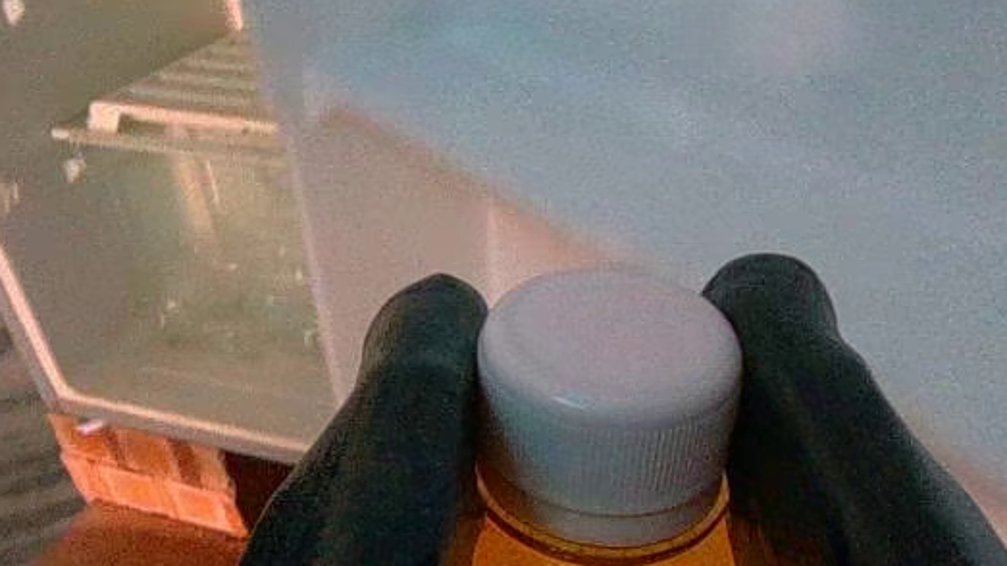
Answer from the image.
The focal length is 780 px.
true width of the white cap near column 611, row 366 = 2.5 cm.
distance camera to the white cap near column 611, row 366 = 7.7 cm.
